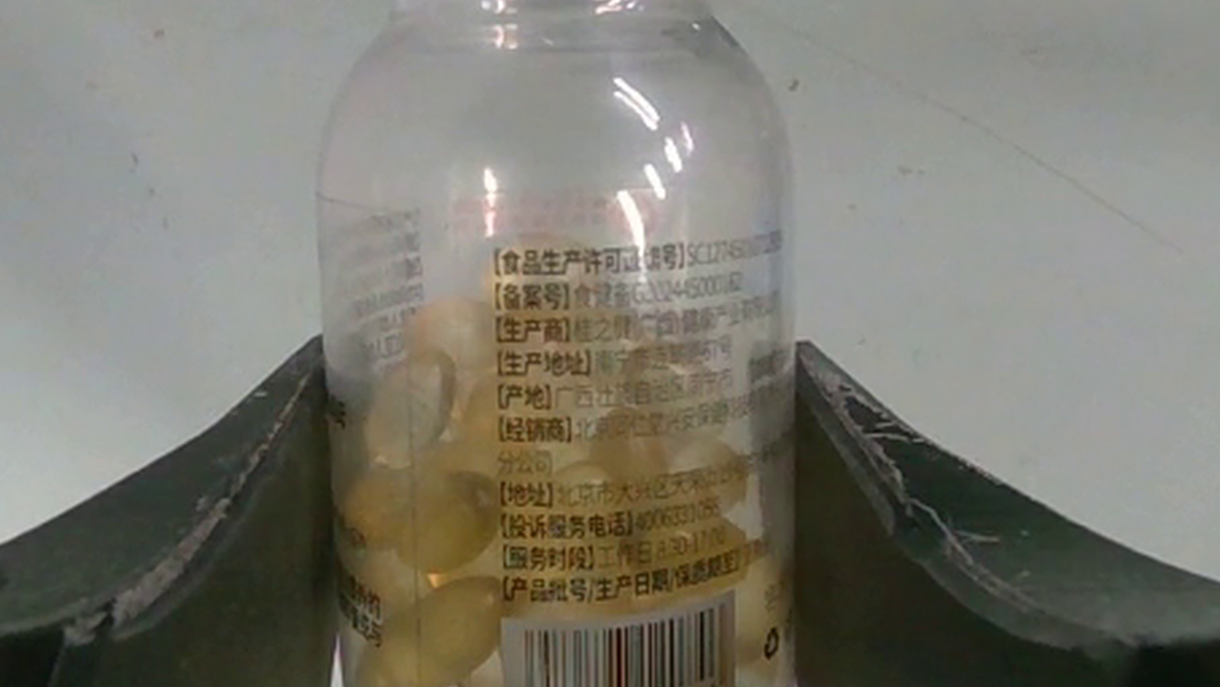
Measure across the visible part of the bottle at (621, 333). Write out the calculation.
True span ≈ 4.9 cm
Opposite edges: (323, 339), (789, 331)
Span in pixels = √((789 - 323)² + (339 - 331)²) = 466 px
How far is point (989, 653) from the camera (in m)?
0.070
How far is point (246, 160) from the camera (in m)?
0.433
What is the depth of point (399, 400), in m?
0.113
